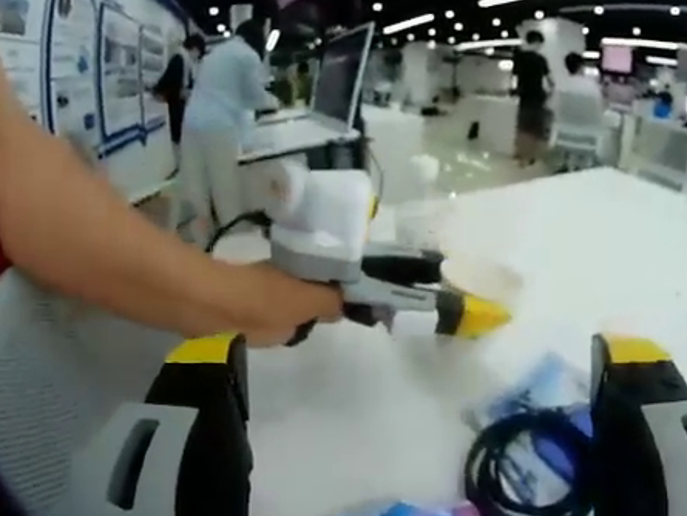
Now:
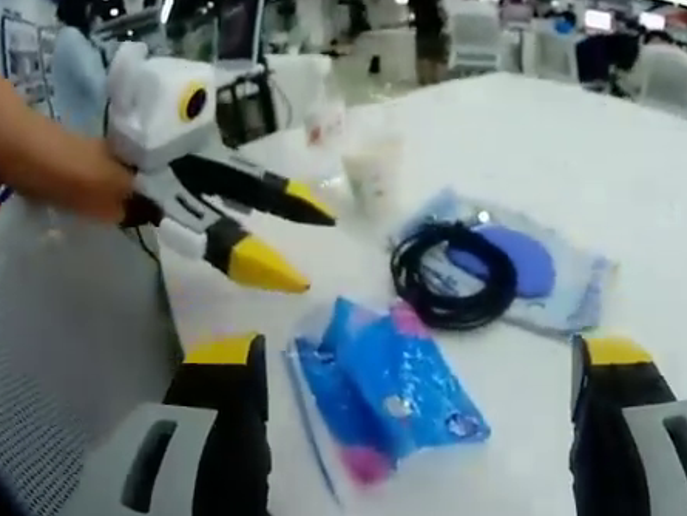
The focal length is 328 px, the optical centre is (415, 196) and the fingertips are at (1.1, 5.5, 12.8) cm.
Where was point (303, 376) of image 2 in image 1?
out of view
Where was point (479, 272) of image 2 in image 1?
[563, 469]
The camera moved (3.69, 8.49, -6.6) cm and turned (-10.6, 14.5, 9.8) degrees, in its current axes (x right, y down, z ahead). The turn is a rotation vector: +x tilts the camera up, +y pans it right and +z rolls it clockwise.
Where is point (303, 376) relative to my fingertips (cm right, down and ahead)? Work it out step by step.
In image 1: out of view, so can't triangulate
Depth ≈ 19.9 cm
Right of the camera ≈ -8.0 cm
Down from the camera ≈ 12.8 cm
From the fingertips = (right, down, depth) - fingertips = (-8.0, 12.8, 19.9) - (1.1, 5.5, 12.8) = (-9.1, 7.3, 7.1) cm
Between the fingers? no
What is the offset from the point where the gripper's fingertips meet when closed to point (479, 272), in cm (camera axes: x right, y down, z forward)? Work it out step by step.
In image 1: (563, 469)
Lens distortion: too large to triangulate
Depth ≈ 29.0 cm
Right of the camera ≈ 5.8 cm
Down from the camera ≈ 6.9 cm
From the fingertips = (right, down, depth) - fingertips = (5.8, 6.9, 29.0) - (1.1, 5.5, 12.8) = (4.7, 1.4, 16.2) cm
Between the fingers? no
